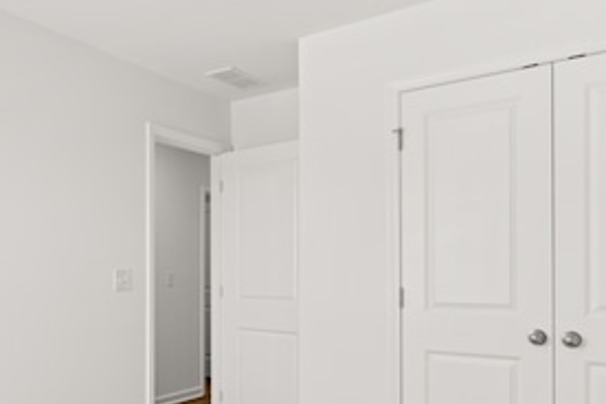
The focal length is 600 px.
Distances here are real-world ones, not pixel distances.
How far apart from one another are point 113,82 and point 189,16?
70 cm

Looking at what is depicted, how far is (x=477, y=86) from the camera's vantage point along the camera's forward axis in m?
3.06

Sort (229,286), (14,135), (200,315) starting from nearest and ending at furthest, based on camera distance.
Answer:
(14,135), (229,286), (200,315)

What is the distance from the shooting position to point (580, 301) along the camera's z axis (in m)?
2.75

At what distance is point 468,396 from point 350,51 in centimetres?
181

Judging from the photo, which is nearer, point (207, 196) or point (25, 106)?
point (25, 106)

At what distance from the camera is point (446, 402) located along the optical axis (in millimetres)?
2946

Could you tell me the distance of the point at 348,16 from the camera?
3.29 m

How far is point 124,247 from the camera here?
3454 millimetres

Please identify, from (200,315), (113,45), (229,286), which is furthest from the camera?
(200,315)

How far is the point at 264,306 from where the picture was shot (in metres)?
4.01

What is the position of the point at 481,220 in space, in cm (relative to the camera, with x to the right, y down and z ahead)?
(77, 11, 298)

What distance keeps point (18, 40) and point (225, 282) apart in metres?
2.07

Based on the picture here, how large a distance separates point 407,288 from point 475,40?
3.83 ft

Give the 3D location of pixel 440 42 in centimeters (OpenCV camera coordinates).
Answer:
(59, -71, 316)

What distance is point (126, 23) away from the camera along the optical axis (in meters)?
3.11

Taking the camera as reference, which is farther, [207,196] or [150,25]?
[207,196]

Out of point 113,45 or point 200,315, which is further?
point 200,315

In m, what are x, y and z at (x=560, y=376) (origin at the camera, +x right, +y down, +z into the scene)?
(1.06, 0.76, 2.75)

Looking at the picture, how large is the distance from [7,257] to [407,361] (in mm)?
2041

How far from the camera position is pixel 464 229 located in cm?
301

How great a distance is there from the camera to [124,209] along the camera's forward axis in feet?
11.4

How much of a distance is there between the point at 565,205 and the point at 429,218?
0.56 metres
